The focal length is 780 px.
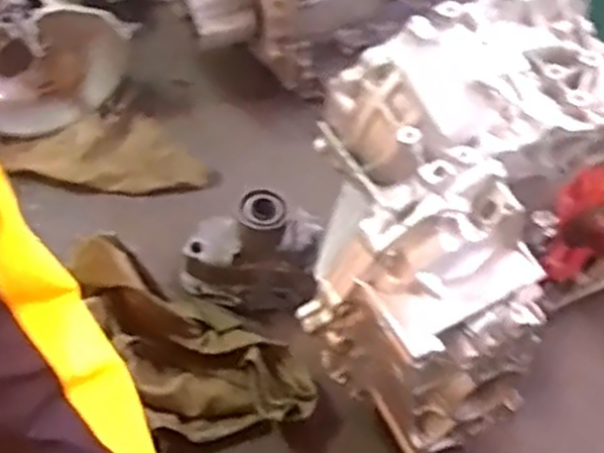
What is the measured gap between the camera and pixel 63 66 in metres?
1.268

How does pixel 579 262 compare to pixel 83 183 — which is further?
pixel 83 183

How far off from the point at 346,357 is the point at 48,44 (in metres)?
0.756

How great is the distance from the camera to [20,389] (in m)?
0.625

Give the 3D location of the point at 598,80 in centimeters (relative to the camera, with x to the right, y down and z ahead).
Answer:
(29.9, -14.8, 79.4)

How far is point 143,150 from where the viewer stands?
3.872ft

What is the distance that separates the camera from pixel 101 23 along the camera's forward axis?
1.270 metres

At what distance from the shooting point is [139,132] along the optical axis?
4.041ft

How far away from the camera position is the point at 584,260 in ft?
3.190

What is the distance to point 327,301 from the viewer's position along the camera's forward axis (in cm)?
74.7

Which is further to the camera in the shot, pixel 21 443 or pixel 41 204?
pixel 41 204

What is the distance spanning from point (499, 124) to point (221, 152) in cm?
58.2

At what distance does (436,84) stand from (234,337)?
1.403ft

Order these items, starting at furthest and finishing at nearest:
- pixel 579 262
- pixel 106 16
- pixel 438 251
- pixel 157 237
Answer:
1. pixel 106 16
2. pixel 157 237
3. pixel 579 262
4. pixel 438 251

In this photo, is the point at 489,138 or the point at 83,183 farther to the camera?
the point at 83,183

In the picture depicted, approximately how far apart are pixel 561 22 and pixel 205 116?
2.040 feet

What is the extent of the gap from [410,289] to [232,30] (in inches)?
24.52

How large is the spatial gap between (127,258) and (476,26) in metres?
0.472

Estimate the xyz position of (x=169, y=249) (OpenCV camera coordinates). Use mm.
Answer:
(-180, 32, 1066)

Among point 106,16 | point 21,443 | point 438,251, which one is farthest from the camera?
point 106,16

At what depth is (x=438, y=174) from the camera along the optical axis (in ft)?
2.311

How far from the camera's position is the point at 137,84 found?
4.173 feet

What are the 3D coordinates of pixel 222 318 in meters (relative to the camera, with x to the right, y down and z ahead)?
(-0.103, 0.118, 1.015)
